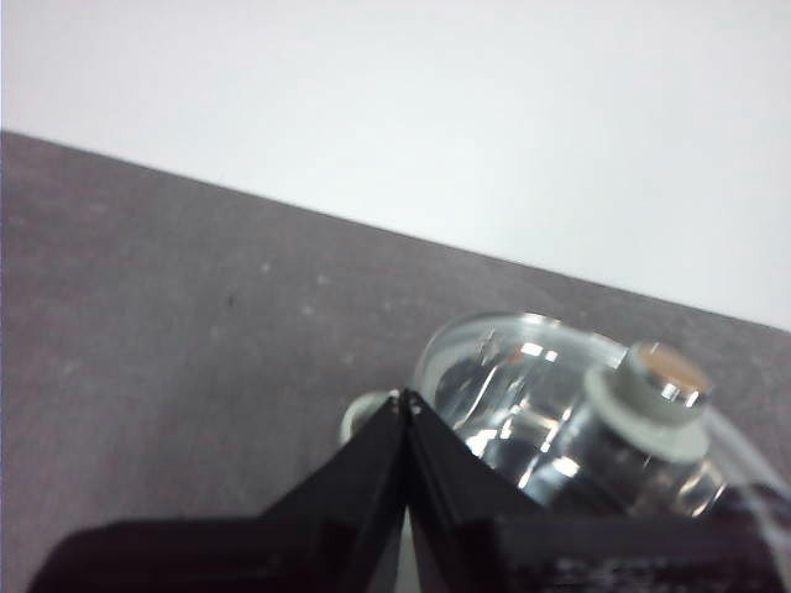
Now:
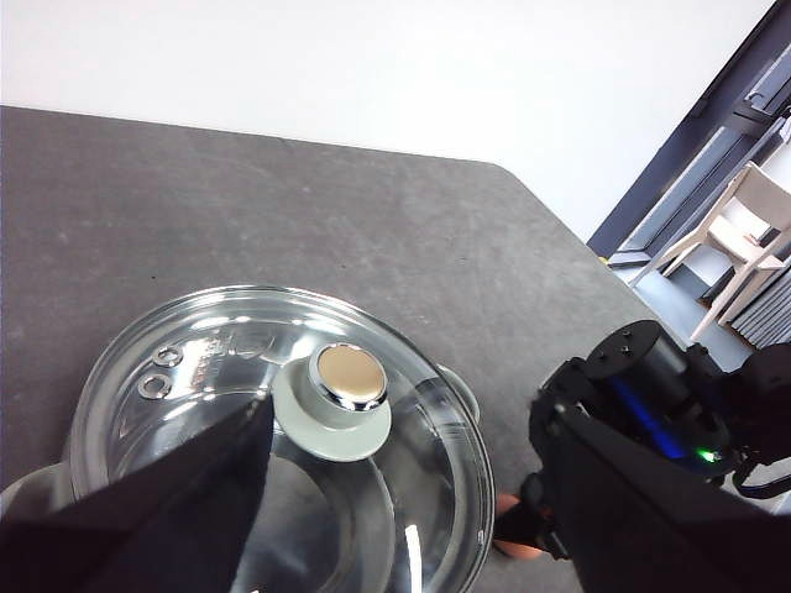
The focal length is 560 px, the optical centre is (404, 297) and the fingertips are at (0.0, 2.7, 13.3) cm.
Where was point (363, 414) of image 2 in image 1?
[685, 409]
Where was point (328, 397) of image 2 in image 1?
[647, 384]
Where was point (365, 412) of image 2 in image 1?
[684, 409]
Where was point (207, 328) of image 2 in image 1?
[522, 353]
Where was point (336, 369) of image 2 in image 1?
[656, 360]
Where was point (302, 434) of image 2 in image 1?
[616, 419]
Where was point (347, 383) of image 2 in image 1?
[669, 376]
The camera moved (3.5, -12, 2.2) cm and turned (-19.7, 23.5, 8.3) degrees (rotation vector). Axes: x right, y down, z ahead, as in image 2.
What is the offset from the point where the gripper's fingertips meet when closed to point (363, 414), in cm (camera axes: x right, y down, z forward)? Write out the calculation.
In image 1: (685, 409)
Lens distortion: small
Corrected for the turn = (685, 409) rotated by (19.7, -23.5, -8.3) degrees = (432, 189)
Disparity in y = 189 - 414 = -225 px
Pixels from centre = 189 - 297 = -108 px
Depth = (focal length · move down - pixels from centre · move ahead) / disparity = (560 · (-12) - (-108) · 2.2) / (-225) = (-6720 - (-237.6)) / (-225) = -6482.4 / (-225) = 28.8 cm
Right of the camera = (x - centre x) · depth / focal length = (363 - 404) · 28.8 / 560 = -2.1 cm
Down from the camera = (y - centre y) · depth / focal length = (414 - 297) · 28.8 / 560 = 6.0 cm
From the fingertips = (right, down, depth) - fingertips = (-2.1, 6.0, 28.8) - (0.0, 2.7, 13.3) = (-2.1, 3.3, 15.5) cm
Would closing now pinch that exact spot? no
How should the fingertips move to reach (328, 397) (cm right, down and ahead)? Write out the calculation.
In image 1: (647, 384)
Lens distortion: small
Corrected for the turn = (647, 384) rotated by (19.7, -23.5, -8.3) degrees = (399, 171)
Disparity in y = 171 - 397 = -226 px
Pixels from centre = 171 - 297 = -126 px
Depth = (focal length · move down - pixels from centre · move ahead) / disparity = (560 · (-12) - (-126) · 2.2) / (-226) = (-6720 - (-277.2)) / (-226) = -6442.8 / (-226) = 28.5 cm
Right of the camera = (x - centre x) · depth / focal length = (328 - 404) · 28.5 / 560 = -3.9 cm
Down from the camera = (y - centre y) · depth / focal length = (397 - 297) · 28.5 / 560 = 5.1 cm
From the fingertips = (right, down, depth) - fingertips = (-3.9, 5.1, 28.5) - (0.0, 2.7, 13.3) = (-3.9, 2.4, 15.2) cm
Would closing now pinch that exact spot? no
